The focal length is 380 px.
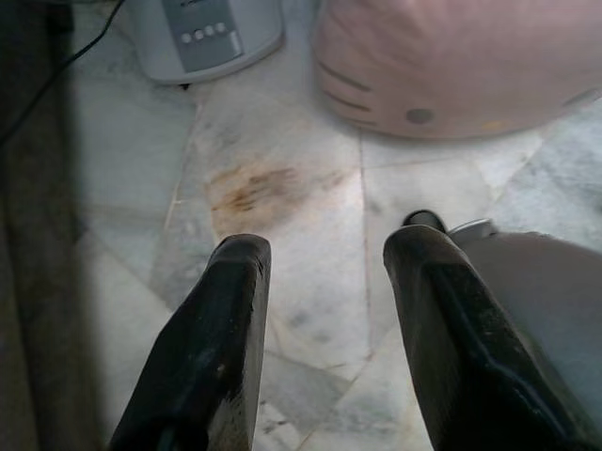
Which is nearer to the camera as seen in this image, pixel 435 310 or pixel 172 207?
pixel 435 310

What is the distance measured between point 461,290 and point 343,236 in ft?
1.828

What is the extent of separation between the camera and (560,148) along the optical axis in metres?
0.584

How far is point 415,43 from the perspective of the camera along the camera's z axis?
0.357 metres

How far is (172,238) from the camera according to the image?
65.3 centimetres

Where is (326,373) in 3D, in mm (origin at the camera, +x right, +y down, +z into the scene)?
(37, 252, 636)

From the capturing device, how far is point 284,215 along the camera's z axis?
0.630m

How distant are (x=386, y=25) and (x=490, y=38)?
9.4 centimetres

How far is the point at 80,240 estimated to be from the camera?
2.204 ft

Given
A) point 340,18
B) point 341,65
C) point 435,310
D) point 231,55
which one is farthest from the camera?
point 231,55

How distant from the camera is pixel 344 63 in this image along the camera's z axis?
1.391 feet

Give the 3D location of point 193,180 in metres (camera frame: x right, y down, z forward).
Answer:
(-0.186, -0.069, 0.643)

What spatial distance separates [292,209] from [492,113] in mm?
317

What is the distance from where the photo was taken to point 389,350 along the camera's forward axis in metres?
0.623

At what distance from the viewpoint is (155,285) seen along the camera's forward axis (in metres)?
0.661

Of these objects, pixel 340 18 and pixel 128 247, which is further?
pixel 128 247

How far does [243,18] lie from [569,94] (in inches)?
17.64
